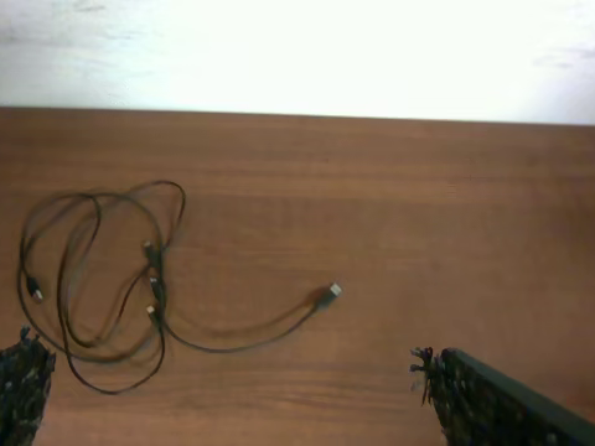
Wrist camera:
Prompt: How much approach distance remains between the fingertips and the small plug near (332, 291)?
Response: about 34.2 centimeters

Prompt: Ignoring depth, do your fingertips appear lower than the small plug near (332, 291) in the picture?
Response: yes

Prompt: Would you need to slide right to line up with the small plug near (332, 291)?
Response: yes

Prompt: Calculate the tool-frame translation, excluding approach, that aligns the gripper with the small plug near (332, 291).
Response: right 10.3 centimeters, then down 22.4 centimeters

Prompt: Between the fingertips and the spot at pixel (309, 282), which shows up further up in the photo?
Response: the spot at pixel (309, 282)

